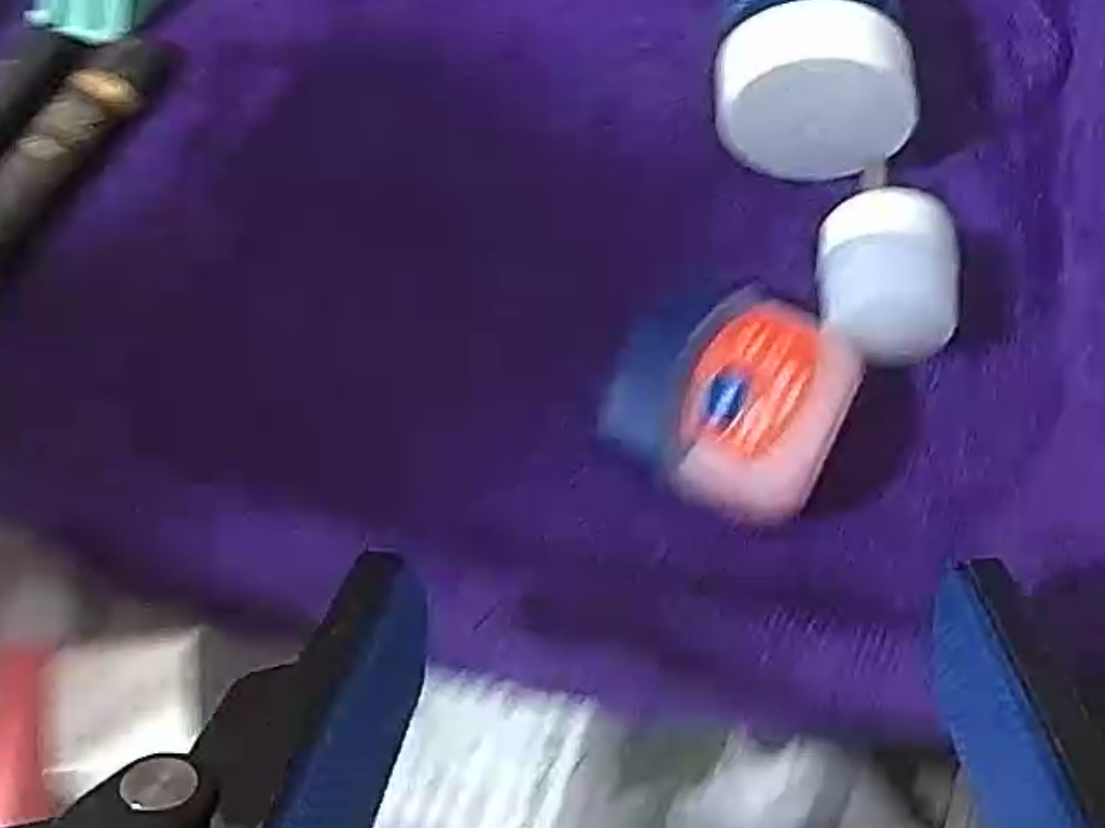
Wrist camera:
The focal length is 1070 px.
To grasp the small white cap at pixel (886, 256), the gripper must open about 23 millimetres.
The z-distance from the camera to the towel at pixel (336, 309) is 204 millimetres.
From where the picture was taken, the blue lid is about 167 millimetres away.
